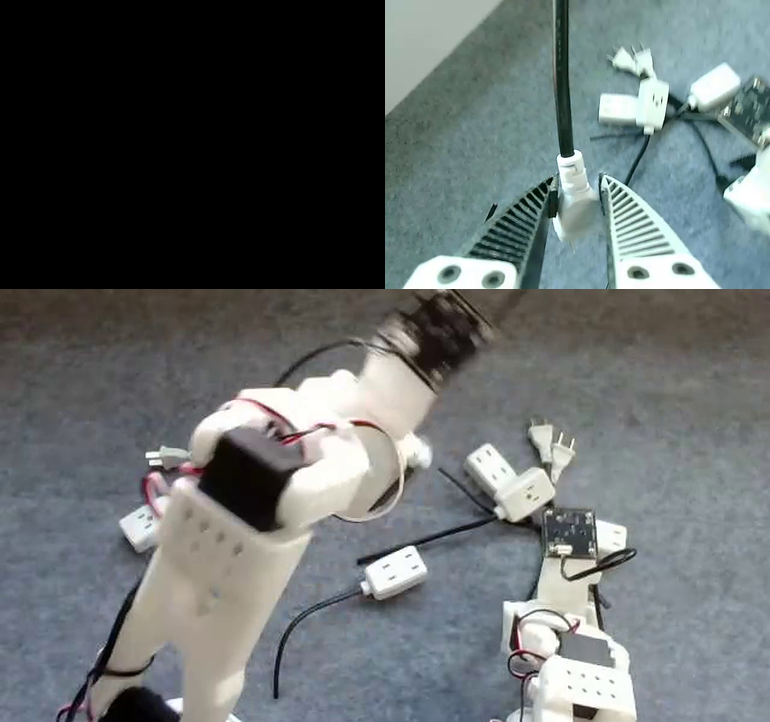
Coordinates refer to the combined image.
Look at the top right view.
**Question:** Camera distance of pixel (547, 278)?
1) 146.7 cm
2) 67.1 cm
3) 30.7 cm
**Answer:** 3)

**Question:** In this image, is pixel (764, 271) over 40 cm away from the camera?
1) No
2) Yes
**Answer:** 1)

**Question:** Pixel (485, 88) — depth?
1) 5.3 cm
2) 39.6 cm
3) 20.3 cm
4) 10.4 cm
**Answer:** 2)

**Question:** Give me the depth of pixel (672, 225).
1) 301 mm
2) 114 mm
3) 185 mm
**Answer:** 1)

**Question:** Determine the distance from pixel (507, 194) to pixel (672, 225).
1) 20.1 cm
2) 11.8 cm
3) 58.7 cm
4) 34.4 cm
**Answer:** 1)

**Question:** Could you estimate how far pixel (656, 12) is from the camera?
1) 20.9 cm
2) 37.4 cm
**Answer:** 2)

